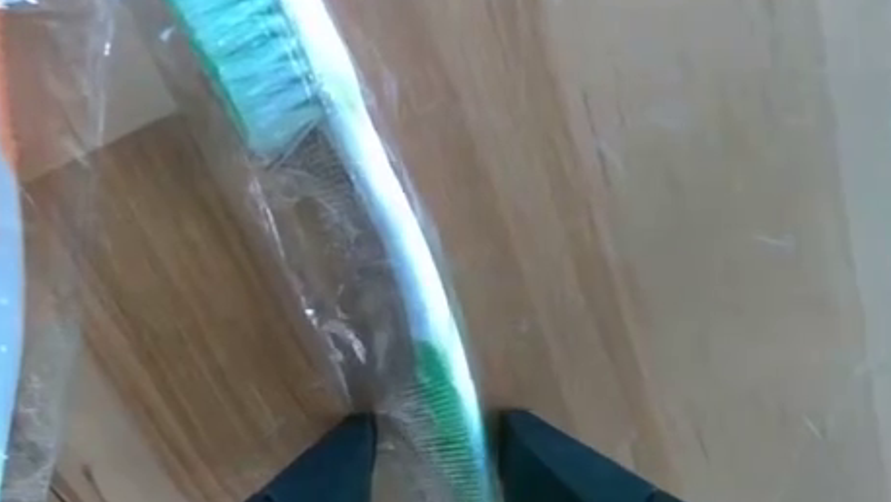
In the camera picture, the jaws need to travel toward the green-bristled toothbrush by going up.
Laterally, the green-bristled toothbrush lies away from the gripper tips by 2.7 centimeters to the left.
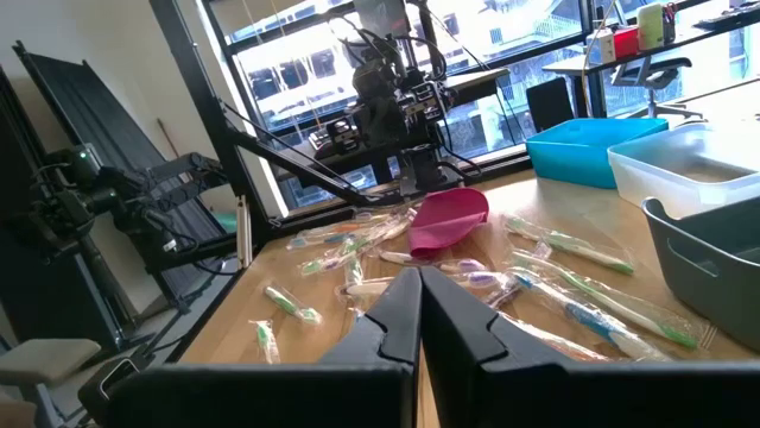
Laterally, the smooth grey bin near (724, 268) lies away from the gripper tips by 20.4 centimeters to the right.
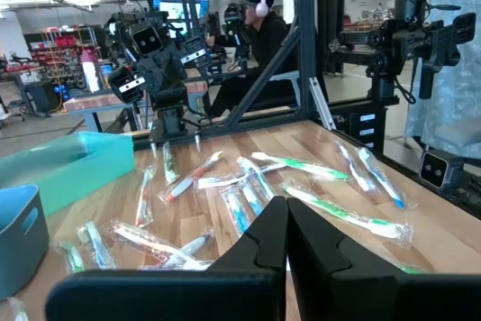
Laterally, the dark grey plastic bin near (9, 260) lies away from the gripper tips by 27.7 centimeters to the left.
